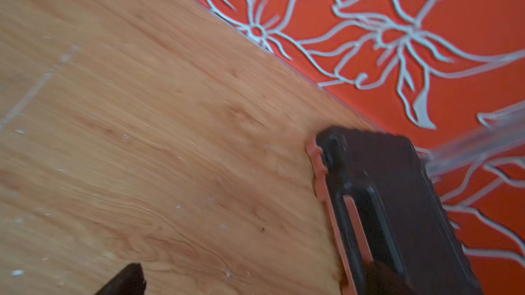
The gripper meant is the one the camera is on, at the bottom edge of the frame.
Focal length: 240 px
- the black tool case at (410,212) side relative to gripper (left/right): right
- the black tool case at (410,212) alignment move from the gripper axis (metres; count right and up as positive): 0.213, -0.140
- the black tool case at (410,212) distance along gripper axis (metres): 0.192
